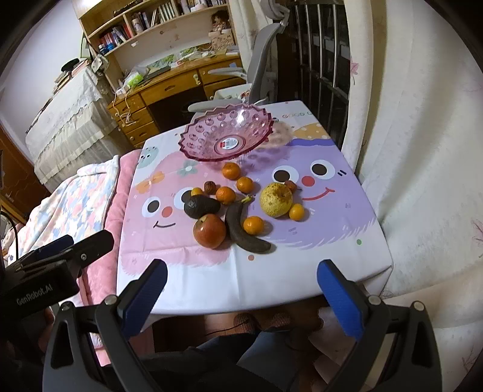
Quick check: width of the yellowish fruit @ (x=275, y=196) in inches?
Around 2.7 inches across.
